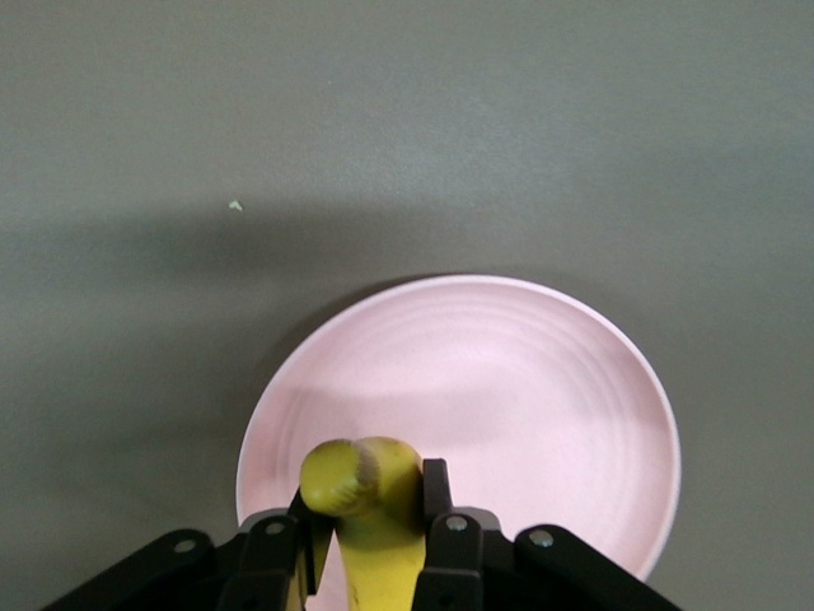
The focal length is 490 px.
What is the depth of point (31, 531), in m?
0.23
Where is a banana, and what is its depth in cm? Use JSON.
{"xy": [363, 483], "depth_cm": 12.4}
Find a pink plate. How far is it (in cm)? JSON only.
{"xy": [496, 374], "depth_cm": 22.8}
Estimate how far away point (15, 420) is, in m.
0.22
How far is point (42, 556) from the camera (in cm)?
23.5
